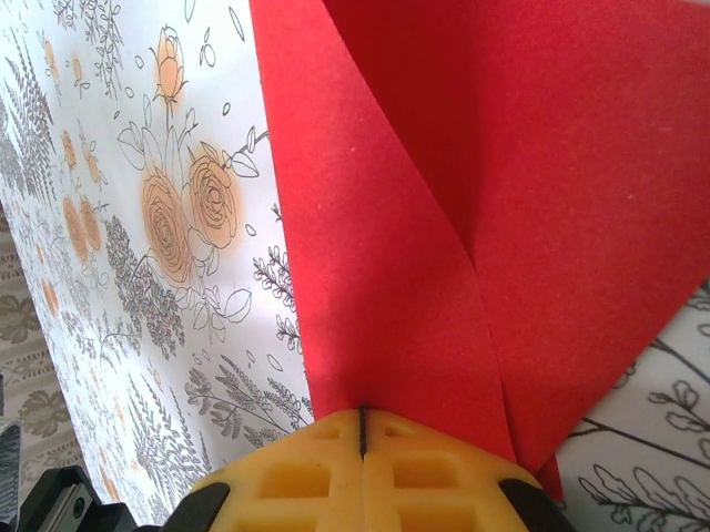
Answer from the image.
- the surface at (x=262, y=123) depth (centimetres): 10
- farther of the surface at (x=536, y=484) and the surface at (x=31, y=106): surface at (x=31, y=106)
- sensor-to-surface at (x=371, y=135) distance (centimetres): 7
